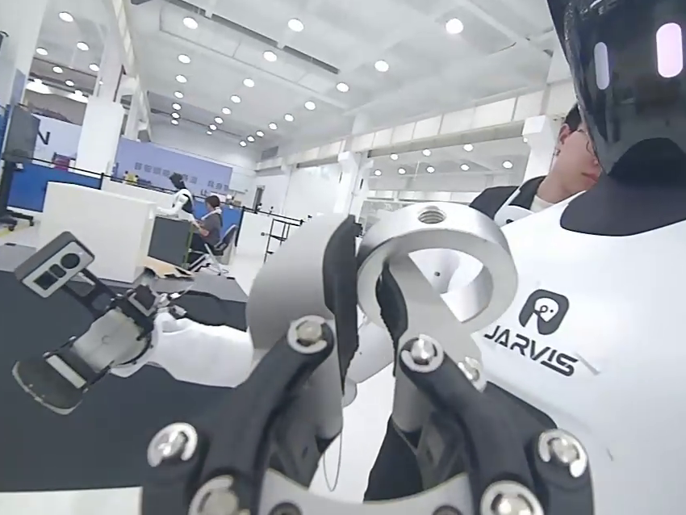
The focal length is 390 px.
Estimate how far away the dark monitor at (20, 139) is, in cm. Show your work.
Physical size ≈ 77.4 cm
Edges: (16, 162), (27, 109)
Size in pixels = √((27 - 16)² + (162 - 109)²) = 54 px
Distance from the camera = focal length × physical size / size in pixels = 390 × 77.4 / 54 = 559.0 cm
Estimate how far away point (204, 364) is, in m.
0.541
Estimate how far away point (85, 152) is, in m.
6.299
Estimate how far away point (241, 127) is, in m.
7.615
